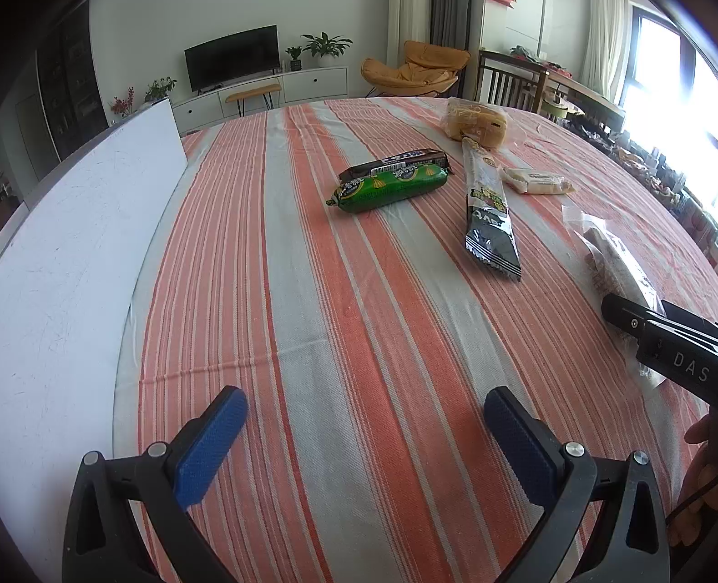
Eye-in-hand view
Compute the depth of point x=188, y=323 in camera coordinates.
13.6 cm
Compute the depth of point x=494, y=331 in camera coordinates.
12.9 cm
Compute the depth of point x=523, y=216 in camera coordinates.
19.7 cm
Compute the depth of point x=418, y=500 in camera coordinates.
8.2 cm
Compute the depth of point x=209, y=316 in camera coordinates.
13.9 cm
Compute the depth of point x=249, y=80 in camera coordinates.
184.5 cm
